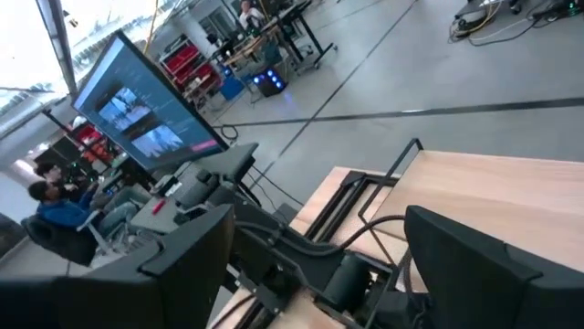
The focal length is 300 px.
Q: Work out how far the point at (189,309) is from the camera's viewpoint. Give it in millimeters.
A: ~72 millimeters.
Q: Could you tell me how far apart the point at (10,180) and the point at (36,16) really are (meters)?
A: ~2.673 meters.
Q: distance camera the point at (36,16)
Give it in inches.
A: ~110.9 inches.
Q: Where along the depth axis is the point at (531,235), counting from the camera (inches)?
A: ~14.6 inches.
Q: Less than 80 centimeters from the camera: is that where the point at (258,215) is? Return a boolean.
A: True
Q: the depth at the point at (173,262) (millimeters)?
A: ~65 millimeters.
